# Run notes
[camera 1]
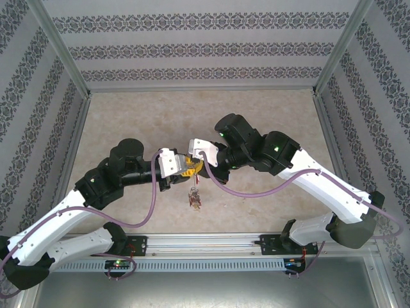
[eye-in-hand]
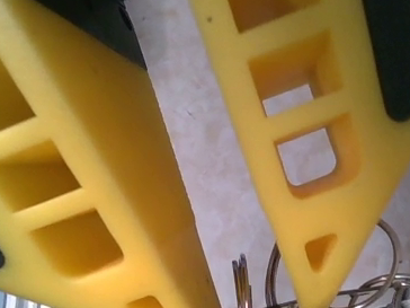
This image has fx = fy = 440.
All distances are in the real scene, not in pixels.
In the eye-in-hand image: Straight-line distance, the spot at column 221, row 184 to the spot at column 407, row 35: 15 inches.
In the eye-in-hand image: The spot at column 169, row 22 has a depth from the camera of 20 inches.
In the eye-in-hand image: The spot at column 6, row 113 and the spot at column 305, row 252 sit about 2 inches from each other.
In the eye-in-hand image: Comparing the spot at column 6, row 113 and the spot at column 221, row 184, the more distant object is the spot at column 221, row 184.
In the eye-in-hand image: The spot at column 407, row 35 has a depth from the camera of 2 inches.
